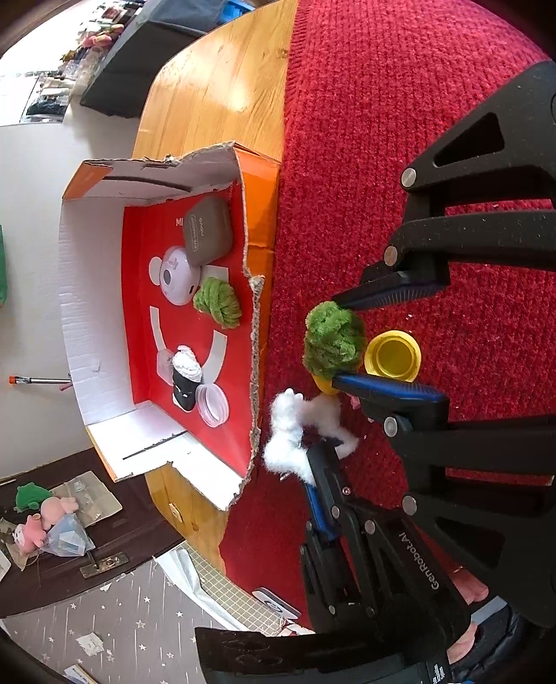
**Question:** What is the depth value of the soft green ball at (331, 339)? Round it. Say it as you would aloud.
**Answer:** four inches

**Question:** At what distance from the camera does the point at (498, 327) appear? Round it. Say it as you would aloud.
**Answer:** four inches

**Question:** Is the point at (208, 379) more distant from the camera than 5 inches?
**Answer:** yep

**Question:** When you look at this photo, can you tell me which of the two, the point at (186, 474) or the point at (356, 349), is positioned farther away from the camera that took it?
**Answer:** the point at (186, 474)

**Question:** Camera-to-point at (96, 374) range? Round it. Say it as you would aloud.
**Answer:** eleven inches

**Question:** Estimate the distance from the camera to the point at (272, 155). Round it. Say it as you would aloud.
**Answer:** six inches

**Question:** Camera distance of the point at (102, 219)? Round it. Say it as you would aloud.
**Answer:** nine inches

